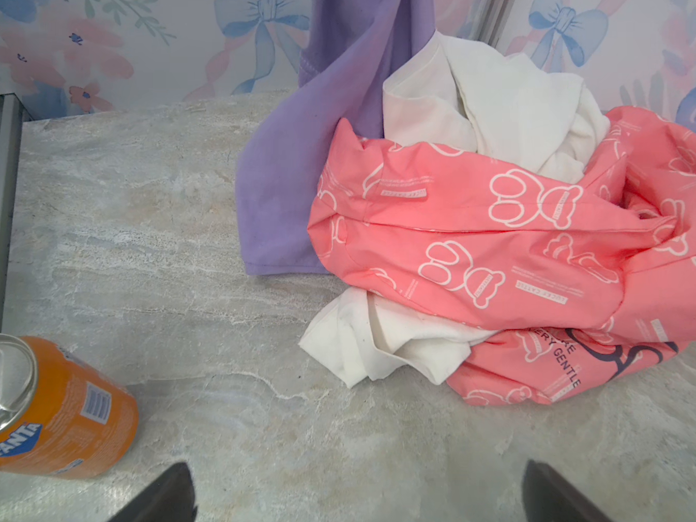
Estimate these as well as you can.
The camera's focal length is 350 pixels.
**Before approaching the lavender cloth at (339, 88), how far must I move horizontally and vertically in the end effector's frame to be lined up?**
1.1 cm left; 9.2 cm up

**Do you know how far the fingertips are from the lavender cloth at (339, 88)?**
22.8 cm

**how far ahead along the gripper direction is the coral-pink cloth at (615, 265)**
17.4 cm

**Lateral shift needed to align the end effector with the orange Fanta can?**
16.9 cm left

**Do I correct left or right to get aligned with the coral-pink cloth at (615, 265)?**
Right

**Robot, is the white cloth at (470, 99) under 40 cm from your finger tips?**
Yes

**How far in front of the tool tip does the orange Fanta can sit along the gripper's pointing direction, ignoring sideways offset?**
6.7 cm

